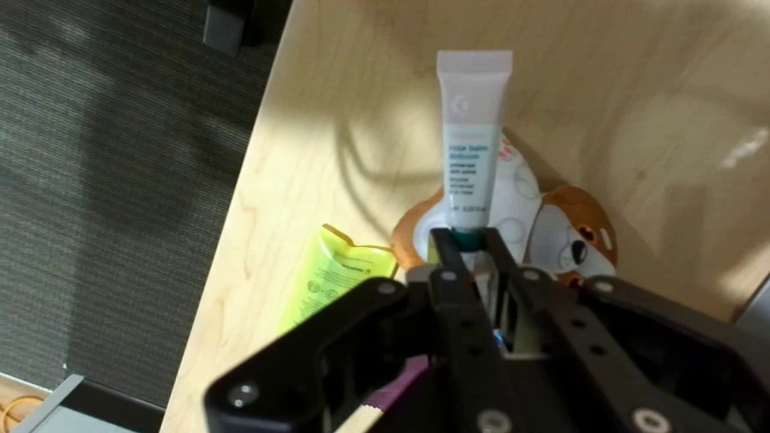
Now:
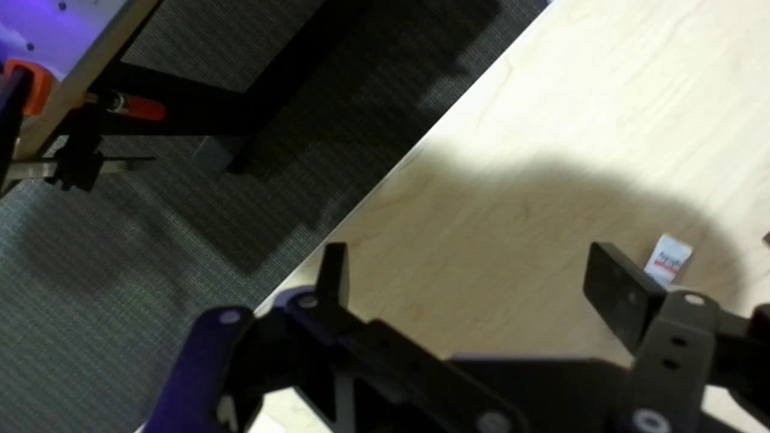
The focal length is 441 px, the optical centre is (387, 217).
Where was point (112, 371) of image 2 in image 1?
hidden
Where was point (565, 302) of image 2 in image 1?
out of view
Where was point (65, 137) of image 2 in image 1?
out of view
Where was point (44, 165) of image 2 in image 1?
out of view
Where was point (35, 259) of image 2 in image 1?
[111, 214]
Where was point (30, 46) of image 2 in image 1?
out of view
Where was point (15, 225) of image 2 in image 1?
[78, 189]
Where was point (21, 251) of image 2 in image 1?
[96, 211]
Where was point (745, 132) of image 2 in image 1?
out of view
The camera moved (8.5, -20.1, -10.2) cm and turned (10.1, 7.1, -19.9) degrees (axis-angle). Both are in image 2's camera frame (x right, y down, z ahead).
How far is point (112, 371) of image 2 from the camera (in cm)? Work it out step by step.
In image 1: hidden, so can't triangulate
Depth by eye ~ 125.4 cm
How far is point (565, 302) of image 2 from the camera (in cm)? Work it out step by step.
In image 1: out of view, so can't triangulate
Depth by eye ~ 35.6 cm
